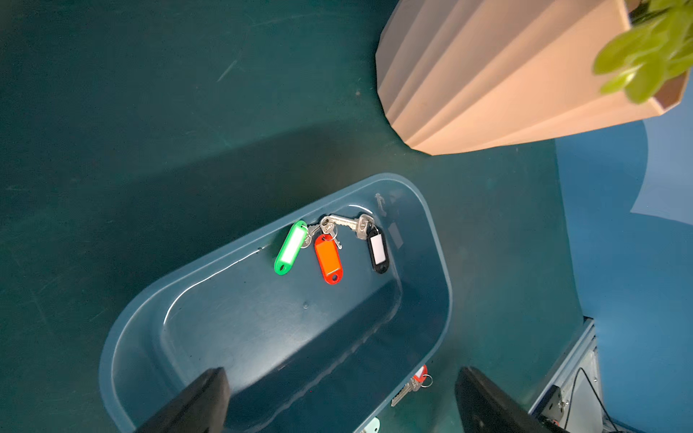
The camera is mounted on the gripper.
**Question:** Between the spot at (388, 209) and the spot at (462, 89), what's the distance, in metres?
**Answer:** 0.112 metres

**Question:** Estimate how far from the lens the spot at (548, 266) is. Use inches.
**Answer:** 17.9 inches

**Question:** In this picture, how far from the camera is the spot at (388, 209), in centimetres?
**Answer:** 24.9 centimetres

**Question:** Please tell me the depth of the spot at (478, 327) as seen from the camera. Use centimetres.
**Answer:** 35.8 centimetres

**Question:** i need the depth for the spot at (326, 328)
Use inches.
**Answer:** 9.5 inches

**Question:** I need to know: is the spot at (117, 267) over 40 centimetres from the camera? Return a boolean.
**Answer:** False

